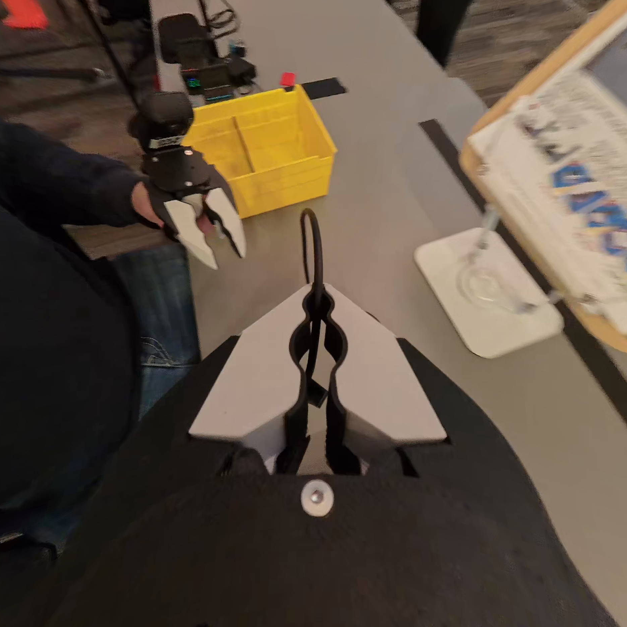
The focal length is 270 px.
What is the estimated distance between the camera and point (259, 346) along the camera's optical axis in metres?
0.091

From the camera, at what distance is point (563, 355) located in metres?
0.421

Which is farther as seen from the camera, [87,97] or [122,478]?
[87,97]

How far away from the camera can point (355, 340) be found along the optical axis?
0.306 ft

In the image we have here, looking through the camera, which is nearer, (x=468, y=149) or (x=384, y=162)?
(x=468, y=149)

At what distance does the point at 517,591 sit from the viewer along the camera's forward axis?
0.129 ft

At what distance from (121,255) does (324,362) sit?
0.431 meters

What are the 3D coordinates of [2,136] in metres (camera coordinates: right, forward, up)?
(-0.414, 0.362, 0.235)

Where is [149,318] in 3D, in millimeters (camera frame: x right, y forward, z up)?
(-280, 464, -9)

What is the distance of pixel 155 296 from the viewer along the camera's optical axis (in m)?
0.484

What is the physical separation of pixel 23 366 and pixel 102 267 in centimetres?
26.3

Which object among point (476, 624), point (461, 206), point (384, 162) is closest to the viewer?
point (476, 624)

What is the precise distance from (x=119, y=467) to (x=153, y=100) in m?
0.318

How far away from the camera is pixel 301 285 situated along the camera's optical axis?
19.00 inches

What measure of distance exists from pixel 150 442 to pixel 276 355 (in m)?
0.039

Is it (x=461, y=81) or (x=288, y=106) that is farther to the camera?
(x=461, y=81)

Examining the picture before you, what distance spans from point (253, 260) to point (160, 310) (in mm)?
187

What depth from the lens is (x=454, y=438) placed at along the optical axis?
64 millimetres

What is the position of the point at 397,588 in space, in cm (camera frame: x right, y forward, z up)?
(1.2, 4.0, -4.1)

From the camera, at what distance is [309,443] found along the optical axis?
0.384 metres

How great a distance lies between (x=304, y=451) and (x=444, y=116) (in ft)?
2.615

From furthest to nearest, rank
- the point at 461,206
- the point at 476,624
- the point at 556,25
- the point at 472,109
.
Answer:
the point at 556,25 → the point at 472,109 → the point at 461,206 → the point at 476,624

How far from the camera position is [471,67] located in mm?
1898
